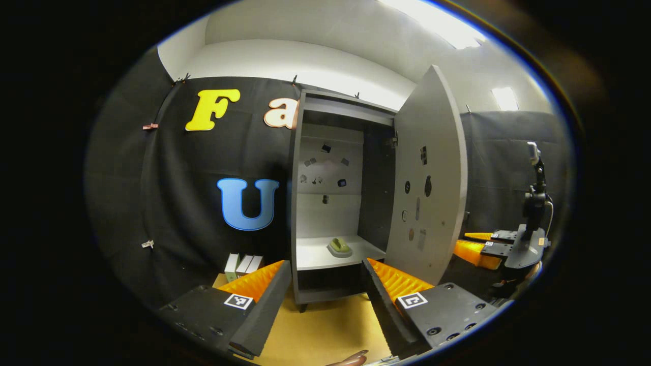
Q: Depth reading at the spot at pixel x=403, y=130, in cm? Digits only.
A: 46.4
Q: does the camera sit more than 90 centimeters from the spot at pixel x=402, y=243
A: No
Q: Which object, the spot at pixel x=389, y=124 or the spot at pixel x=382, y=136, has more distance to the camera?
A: spot at pixel x=382, y=136
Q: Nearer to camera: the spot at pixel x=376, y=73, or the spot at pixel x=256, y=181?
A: spot at pixel x=256, y=181
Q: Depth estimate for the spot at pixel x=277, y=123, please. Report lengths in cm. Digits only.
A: 79.4
